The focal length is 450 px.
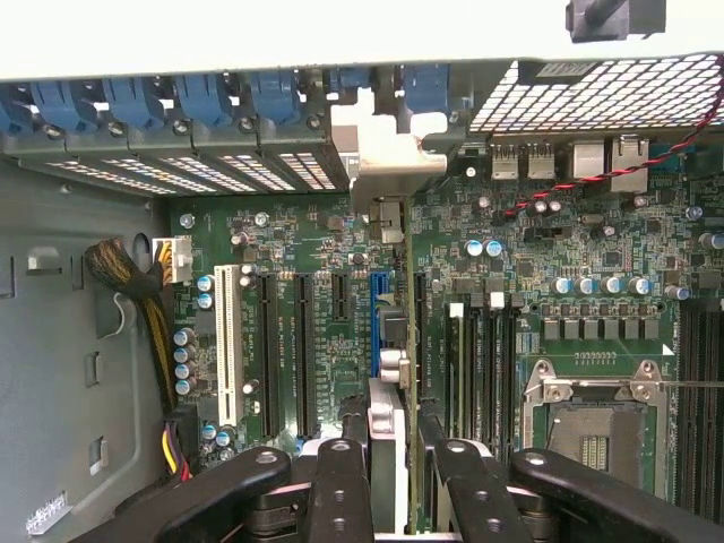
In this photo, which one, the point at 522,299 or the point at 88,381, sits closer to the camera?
the point at 88,381

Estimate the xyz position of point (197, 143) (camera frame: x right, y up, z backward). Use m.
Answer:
(-0.050, 0.041, -0.134)

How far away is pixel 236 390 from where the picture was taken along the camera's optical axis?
0.782 ft

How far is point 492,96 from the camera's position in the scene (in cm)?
15.5

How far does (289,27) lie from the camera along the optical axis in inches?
3.55

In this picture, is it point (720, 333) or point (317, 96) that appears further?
point (720, 333)

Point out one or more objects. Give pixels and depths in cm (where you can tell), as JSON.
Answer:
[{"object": "processor socket", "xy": [594, 424], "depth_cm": 23.8}, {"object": "gpu", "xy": [388, 420]}]

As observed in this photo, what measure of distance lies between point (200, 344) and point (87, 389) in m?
0.07

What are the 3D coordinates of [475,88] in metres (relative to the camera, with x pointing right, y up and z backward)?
(0.036, 0.059, -0.139)

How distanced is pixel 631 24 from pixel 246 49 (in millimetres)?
78

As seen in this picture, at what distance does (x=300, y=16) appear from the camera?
0.09 m

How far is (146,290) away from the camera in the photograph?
0.19 m

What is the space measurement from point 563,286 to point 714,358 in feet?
0.30

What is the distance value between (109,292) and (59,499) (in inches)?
3.36

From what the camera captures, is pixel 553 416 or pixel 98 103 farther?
pixel 553 416

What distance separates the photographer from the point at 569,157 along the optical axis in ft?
0.70

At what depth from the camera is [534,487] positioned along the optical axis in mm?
95

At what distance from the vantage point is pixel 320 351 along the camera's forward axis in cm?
24.5
